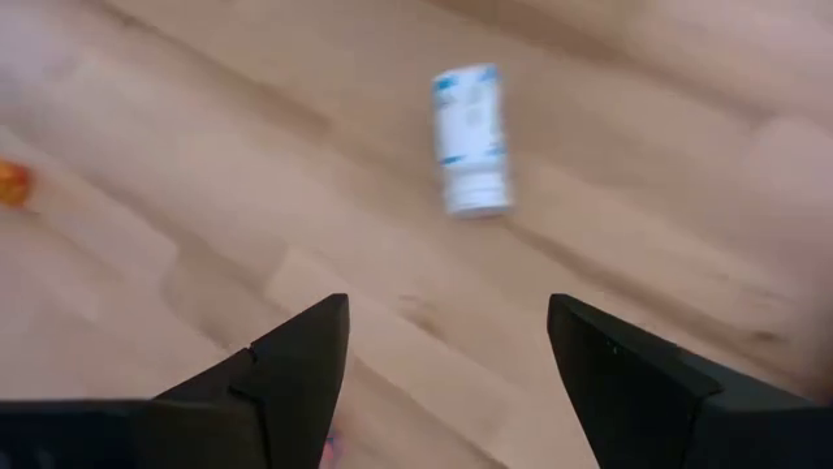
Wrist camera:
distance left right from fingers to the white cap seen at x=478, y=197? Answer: right: 2.6 centimetres
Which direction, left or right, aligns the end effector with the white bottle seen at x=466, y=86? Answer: right
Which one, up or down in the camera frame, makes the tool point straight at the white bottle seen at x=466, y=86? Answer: up
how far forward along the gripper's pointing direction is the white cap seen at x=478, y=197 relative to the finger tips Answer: 13.8 centimetres
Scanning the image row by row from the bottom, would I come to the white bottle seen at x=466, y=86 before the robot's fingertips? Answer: no
